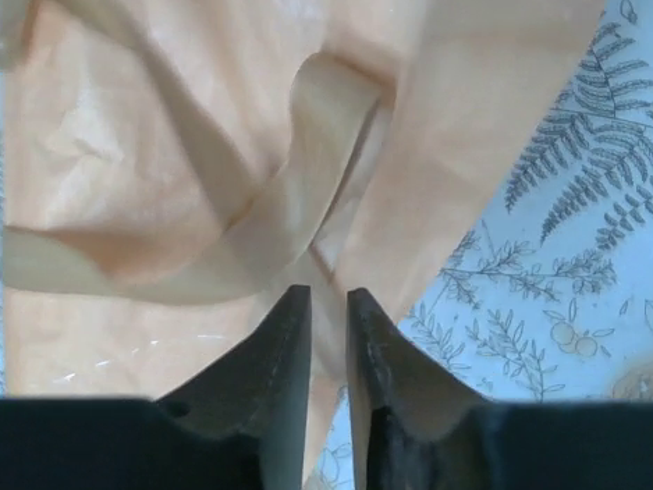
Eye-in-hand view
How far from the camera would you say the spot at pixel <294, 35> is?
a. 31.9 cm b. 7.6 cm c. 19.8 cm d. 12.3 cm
c
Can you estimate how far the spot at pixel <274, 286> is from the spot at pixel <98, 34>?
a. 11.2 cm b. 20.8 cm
a
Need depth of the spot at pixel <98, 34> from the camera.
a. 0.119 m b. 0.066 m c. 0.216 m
c
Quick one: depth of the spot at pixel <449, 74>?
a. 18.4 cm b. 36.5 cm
a
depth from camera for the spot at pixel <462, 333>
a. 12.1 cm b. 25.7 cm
b
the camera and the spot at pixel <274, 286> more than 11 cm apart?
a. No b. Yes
b
